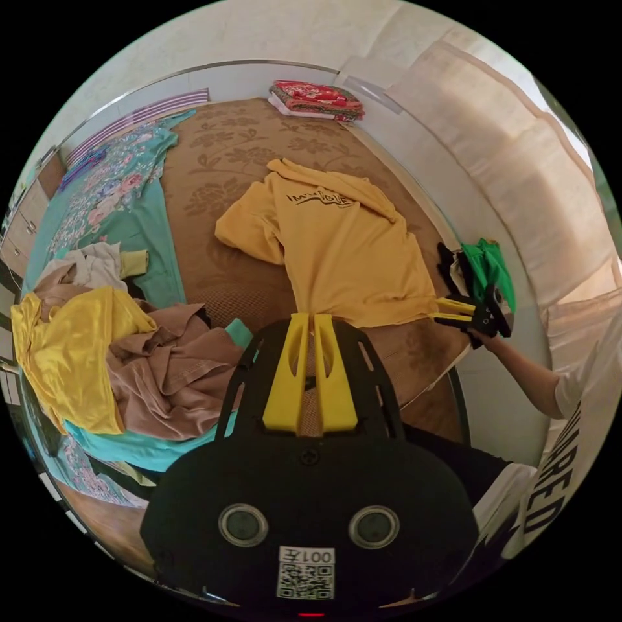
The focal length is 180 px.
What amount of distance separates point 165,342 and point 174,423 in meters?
0.141

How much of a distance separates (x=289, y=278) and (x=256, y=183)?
1.306ft

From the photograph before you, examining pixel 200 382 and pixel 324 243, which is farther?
pixel 324 243

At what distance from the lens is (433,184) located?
74.8 cm

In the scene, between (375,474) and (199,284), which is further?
(199,284)

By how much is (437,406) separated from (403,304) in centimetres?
135.8

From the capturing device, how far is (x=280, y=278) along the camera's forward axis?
48.0cm

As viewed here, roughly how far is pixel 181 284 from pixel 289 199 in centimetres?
40.7

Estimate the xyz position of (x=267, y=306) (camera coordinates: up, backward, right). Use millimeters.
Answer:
(28, -452, -115)

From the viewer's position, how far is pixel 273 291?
1.529 feet

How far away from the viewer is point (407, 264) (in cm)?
58.1

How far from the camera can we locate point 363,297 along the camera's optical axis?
49.6 cm

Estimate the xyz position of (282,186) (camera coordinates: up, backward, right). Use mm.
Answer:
(440, -524, -106)

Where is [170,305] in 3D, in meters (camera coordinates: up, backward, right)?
(0.030, -0.379, -0.360)

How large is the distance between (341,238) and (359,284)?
15.1cm

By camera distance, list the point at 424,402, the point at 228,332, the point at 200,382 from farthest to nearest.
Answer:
the point at 424,402 > the point at 228,332 > the point at 200,382

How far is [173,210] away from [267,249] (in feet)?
1.270

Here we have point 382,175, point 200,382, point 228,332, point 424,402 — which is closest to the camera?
point 200,382

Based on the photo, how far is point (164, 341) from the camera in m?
0.256

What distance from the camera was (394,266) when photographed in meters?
0.561

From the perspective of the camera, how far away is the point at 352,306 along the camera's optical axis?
1.579 feet

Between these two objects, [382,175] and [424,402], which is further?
[424,402]

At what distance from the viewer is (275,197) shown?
0.497 m
